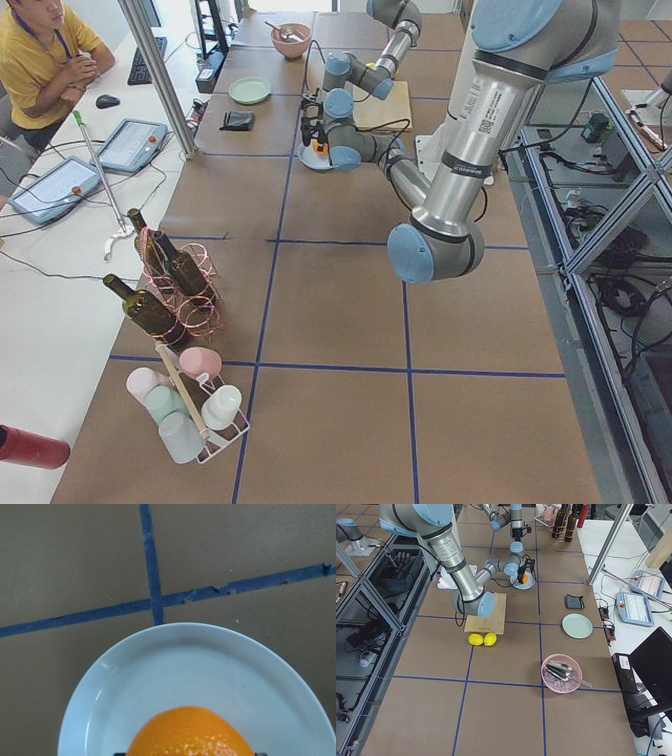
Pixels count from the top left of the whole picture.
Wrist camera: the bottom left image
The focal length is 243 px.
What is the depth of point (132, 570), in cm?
21.0
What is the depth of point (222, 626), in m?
0.184
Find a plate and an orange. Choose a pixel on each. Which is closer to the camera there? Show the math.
Plate: pixel (158, 678), depth ~ 18.6 cm
Orange: pixel (189, 732), depth ~ 12.8 cm
Depths: 12.8 < 18.6
Closer to the camera: orange
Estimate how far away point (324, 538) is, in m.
0.175
